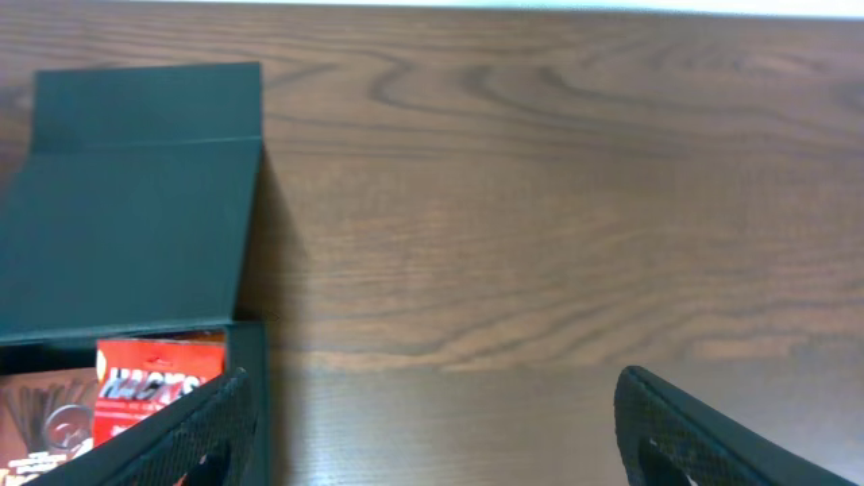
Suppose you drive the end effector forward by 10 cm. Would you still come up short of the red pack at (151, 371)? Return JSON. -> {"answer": true}
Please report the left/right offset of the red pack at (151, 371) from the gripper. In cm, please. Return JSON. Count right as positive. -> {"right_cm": -19.7}
